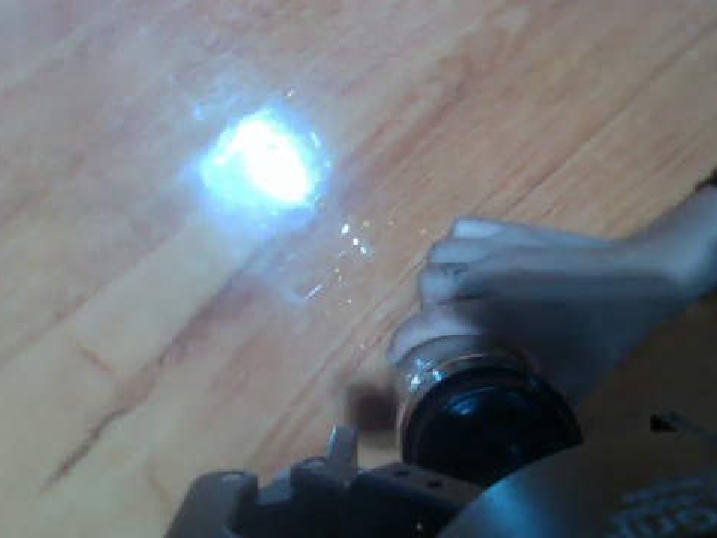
> which one closer to camera, the lid seen at column 486, row 426 or the point at column 54, row 30?
a. the lid seen at column 486, row 426 b. the point at column 54, row 30
a. the lid seen at column 486, row 426
> please estimate depth for the point at column 463, row 153
a. 56.8cm b. 93.6cm c. 154.1cm d. 34.5cm
d. 34.5cm
> Give me the range from the camera to the point at column 652, row 184.
a. 102.0cm b. 20.2cm c. 34.7cm d. 59.5cm
c. 34.7cm
> camera to the point at column 317, row 81 distance pls
a. 34.2cm b. 64.2cm c. 226.5cm d. 120.6cm
a. 34.2cm
